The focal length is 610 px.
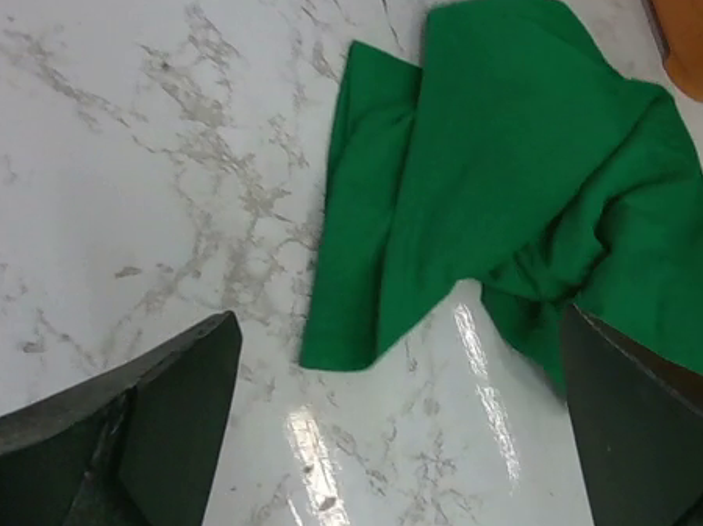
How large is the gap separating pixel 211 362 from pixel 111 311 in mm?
253

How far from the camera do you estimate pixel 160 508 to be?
0.10m

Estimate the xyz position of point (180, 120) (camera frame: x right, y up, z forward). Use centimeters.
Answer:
(-11.0, 9.2, 40.3)

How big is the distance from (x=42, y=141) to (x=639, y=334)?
0.45m

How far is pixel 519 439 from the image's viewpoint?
43.8cm

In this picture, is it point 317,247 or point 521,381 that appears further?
point 521,381

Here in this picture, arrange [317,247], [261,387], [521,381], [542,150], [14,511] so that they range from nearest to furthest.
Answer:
[14,511] < [261,387] < [317,247] < [521,381] < [542,150]

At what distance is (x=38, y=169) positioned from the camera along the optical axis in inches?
14.36

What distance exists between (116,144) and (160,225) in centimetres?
5.7

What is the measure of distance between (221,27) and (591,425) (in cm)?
39.3

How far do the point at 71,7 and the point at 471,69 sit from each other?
0.30 meters

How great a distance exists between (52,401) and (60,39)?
1.179 feet

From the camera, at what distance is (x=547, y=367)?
17.66 inches

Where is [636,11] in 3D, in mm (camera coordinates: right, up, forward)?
(302, 267, 617)

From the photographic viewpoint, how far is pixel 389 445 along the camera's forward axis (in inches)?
15.84

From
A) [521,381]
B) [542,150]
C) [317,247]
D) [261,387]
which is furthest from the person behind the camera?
[542,150]

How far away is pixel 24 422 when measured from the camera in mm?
88

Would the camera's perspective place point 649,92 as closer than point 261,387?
No

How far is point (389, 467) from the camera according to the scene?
0.40 metres

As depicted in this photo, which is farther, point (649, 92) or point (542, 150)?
point (649, 92)

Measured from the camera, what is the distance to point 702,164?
596 mm

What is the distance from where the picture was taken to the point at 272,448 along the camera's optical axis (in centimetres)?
37.5

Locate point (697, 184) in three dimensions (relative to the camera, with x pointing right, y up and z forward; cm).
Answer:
(32.1, 7.3, 54.0)
